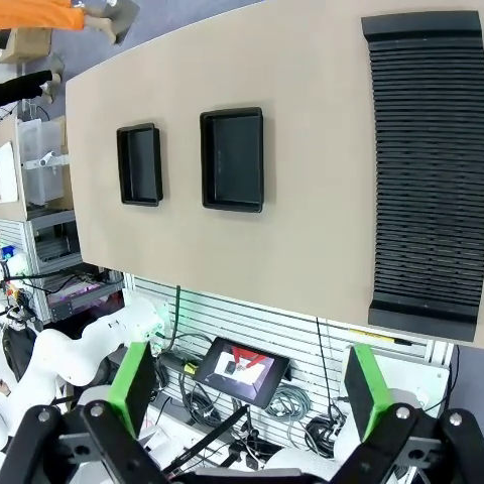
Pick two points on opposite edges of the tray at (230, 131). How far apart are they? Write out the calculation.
Real size: about 19.1 cm
Edges: (231, 109), (233, 210)
Size in the image = sqrt((233 - 231)^2 + (210 - 109)^2) = 101 px
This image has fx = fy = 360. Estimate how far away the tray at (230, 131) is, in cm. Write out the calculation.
Distance = focal length * real size / size in the image = 360 * 19.1 / 101 = 68.1 cm
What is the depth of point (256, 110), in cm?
59.7
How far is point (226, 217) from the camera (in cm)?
73.0
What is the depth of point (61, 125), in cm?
195.6
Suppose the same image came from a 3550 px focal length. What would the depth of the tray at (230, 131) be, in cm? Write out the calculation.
Distance = focal length * real size / size in the image = 3550 * 19.1 / 101 = 671.3 cm
